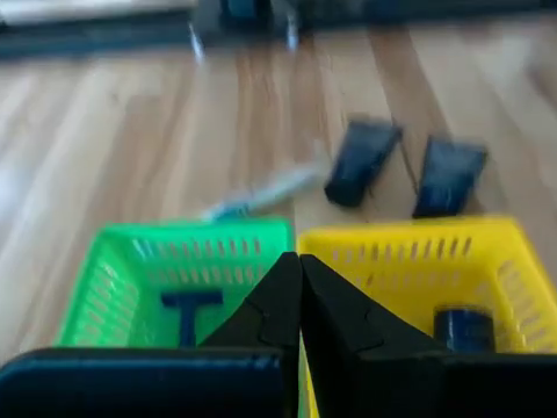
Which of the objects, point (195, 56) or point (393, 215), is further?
point (195, 56)

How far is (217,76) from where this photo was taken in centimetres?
39.7

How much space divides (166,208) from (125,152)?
8.3 cm

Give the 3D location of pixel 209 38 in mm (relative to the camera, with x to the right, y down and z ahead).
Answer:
(-78, -190, 418)

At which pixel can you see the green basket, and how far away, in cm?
[122, 289], 22.0 cm

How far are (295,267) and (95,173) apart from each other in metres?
0.282

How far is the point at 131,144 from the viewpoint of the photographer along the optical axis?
34.1 cm

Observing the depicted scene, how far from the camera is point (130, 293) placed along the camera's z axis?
0.227m

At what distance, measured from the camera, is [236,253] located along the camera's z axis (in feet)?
0.726

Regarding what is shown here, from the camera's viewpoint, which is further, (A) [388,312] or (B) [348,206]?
(B) [348,206]

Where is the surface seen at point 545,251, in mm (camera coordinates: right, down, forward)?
(173, 28, 248)

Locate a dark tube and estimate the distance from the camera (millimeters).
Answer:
(461, 328), 192 millimeters

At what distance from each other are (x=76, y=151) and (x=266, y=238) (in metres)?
0.233

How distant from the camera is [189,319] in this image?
223mm

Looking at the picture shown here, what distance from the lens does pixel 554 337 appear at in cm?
16.7

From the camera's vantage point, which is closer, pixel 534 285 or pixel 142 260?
pixel 534 285

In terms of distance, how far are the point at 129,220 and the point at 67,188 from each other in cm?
7.3

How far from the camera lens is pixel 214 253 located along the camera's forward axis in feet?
0.725

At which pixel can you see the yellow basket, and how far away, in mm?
(493, 273), 204 mm

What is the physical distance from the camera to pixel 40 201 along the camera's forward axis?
0.304 meters
